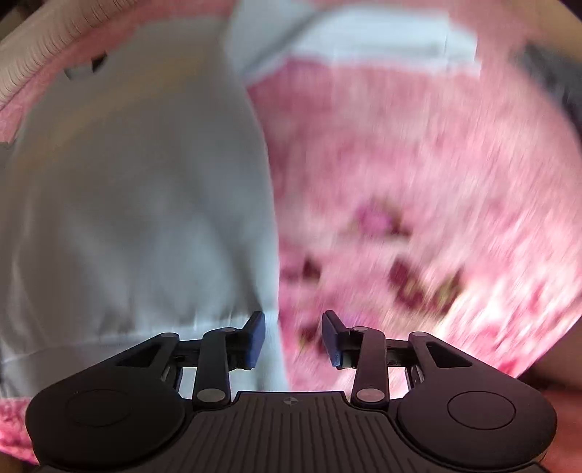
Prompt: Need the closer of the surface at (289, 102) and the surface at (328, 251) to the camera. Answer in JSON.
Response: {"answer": "surface at (328, 251)"}

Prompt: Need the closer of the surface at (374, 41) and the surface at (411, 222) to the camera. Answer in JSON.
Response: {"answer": "surface at (411, 222)"}

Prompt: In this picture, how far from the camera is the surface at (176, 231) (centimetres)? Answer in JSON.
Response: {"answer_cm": 19.8}

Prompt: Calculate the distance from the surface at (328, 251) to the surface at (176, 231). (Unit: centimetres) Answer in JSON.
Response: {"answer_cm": 11.7}

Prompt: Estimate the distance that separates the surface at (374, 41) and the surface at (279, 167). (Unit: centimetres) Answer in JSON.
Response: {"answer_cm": 23.5}

